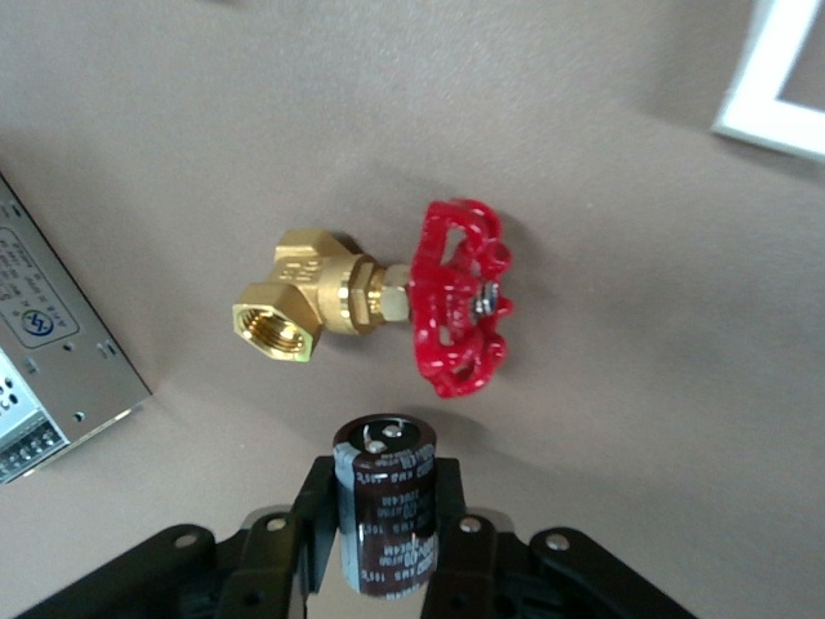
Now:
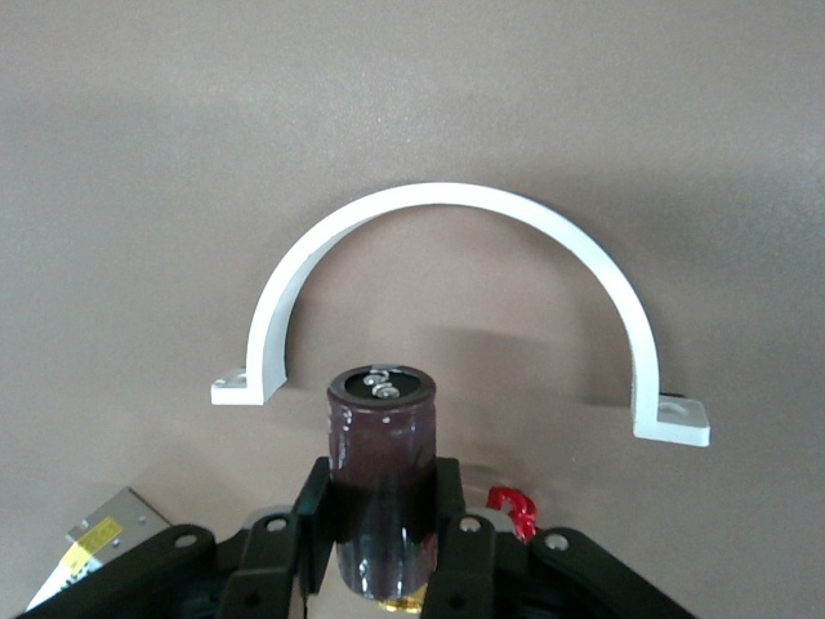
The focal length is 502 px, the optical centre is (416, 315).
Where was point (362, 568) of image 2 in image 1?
moved
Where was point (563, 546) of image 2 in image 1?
on the gripper
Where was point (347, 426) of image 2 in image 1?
moved
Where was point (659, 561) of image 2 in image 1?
[658, 399]
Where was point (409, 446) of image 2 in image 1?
moved
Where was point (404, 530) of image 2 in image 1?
moved
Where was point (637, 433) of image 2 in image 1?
[735, 119]
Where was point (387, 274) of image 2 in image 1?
out of view
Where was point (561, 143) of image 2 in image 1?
out of view
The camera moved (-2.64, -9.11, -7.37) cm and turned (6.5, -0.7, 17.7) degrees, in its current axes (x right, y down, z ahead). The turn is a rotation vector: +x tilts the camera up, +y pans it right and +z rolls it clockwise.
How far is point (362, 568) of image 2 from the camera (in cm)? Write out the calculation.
Same point in image 1: it moved, so can't triangulate
Depth by eye ≈ 13.7 cm
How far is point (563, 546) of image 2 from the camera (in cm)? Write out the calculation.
Same point in image 1: it moves with the camera, so can't triangulate
Depth by eye ≈ 10.7 cm
